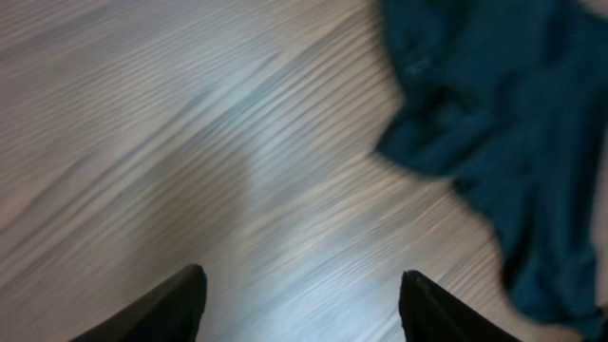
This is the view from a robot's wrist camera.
From the camera, how far is the point at (508, 93) in cm? No need to be exact. Tell me briefly. Depth: 34 centimeters.
Between the point at (52, 174) and the point at (139, 22), how far is it in cm? No need to be exact. Tell me briefly. About 14 centimeters, straight-line.
Looking at this photo, is the point at (219, 176) or the point at (519, 126) farther from where the picture was taken? Tell me briefly. It would be the point at (519, 126).
